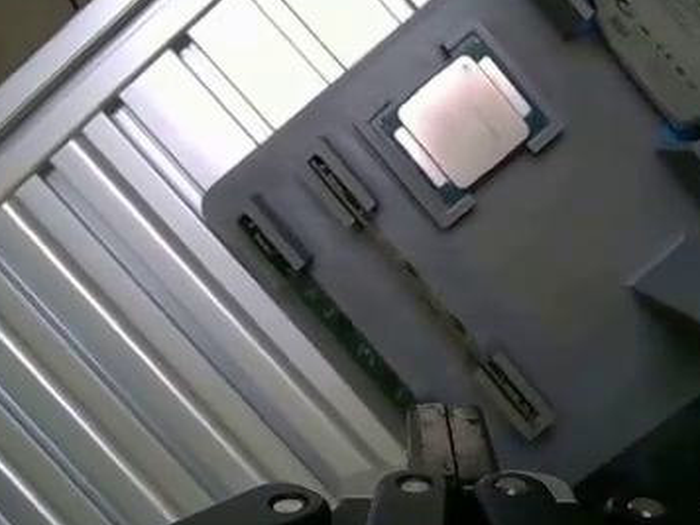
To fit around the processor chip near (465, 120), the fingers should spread 5 cm.
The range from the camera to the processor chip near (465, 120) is 31 cm.
